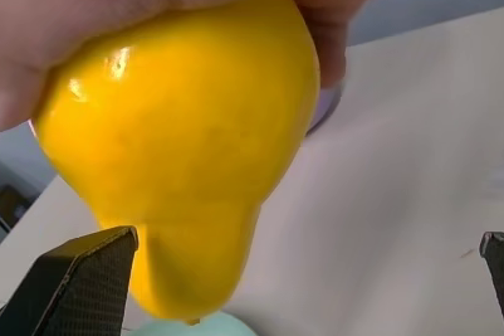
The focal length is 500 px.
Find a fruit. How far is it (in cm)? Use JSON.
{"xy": [184, 144], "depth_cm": 9.3}
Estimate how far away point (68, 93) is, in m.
0.092
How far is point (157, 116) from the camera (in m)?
0.090
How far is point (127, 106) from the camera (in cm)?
8.9
